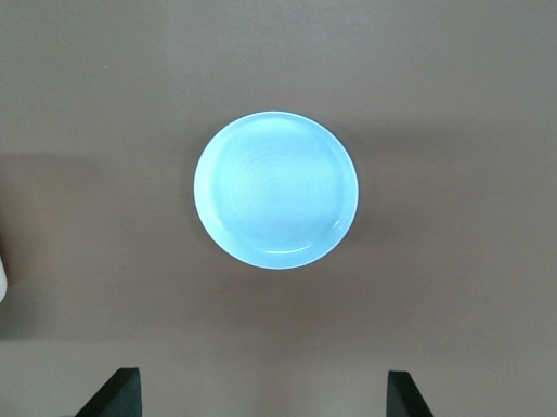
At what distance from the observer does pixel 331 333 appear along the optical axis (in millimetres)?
546

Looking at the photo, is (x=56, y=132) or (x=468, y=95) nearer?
(x=468, y=95)

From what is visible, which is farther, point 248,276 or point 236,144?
point 248,276

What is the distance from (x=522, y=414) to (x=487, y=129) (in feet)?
1.366

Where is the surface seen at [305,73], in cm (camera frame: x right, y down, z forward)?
(2.8, -14.2, 44.7)

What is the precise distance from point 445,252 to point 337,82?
239 millimetres

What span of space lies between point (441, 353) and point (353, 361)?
0.387ft

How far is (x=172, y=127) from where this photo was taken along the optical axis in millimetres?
476

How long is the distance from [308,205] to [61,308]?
36.2 centimetres

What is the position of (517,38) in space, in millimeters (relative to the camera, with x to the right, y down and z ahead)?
(242, -172, 419)

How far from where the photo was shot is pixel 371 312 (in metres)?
0.532

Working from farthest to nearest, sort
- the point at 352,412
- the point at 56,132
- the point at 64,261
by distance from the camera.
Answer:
the point at 352,412, the point at 64,261, the point at 56,132

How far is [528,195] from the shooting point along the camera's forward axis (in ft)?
1.536

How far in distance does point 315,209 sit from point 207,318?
211 millimetres

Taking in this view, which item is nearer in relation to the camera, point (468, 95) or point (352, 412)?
point (468, 95)

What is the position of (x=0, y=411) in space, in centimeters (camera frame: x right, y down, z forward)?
(-42.1, 30.7, 63.4)

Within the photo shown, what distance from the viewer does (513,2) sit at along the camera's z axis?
41.0 centimetres

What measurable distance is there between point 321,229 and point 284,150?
0.335 ft

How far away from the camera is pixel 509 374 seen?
21.54 inches

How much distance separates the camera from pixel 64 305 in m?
0.564

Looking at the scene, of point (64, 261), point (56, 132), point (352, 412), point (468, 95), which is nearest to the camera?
point (468, 95)

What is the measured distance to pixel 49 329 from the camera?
0.579 m

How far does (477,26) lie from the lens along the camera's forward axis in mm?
419
